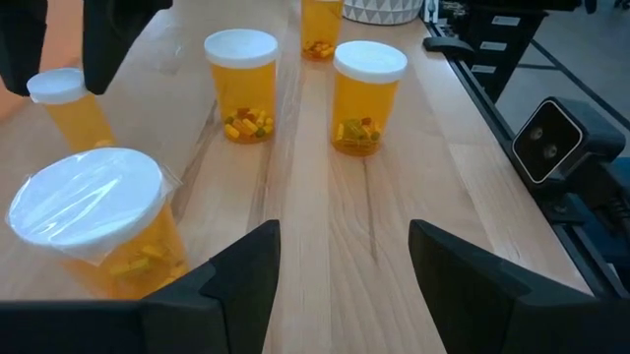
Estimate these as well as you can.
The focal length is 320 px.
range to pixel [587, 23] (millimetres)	3014
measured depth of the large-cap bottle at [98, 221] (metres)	0.096
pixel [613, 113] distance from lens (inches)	74.6
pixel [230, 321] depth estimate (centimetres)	6.3
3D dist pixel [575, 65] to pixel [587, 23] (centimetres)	112.4
